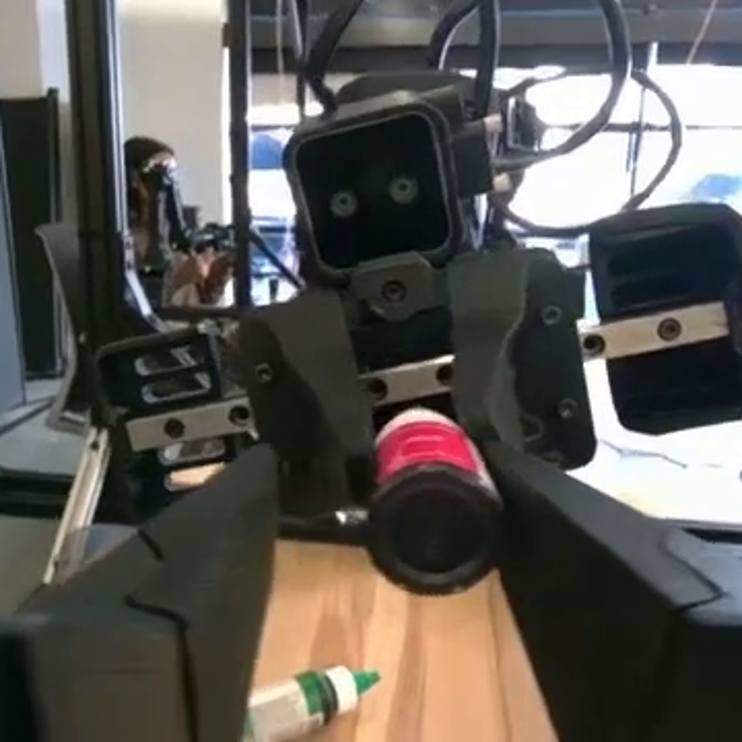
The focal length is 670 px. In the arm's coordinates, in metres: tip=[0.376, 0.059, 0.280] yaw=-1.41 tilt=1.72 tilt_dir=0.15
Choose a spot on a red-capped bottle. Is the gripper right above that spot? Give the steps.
Red-capped bottle: pixel (433, 506)
Spot straight below the gripper: (396, 478)
Error right in the picture ~ 0.003 m
Error up in the picture ~ -0.021 m
Picture right, in the arm's axes = (cos(yaw), sin(yaw)) = (cos(-1.41), sin(-1.41)) = (0.160, -0.987)
Picture up, in the arm's axes = (-sin(yaw), cos(yaw)) = (0.987, 0.160)
Move = error right * picture right + error up * picture up = 0.003 * (0.160, -0.987) + (-0.021) * (0.987, 0.160) = (-0.020, -0.006) m
Target = tip + move = (0.376, 0.059) + (-0.020, -0.006) = (0.356, 0.053) m
Distance to move = sqrt((-0.020)**2 + (-0.006)**2) = 0.021 m
Lined up (within 0.02 m)? 0.021 >= 0.02, so no
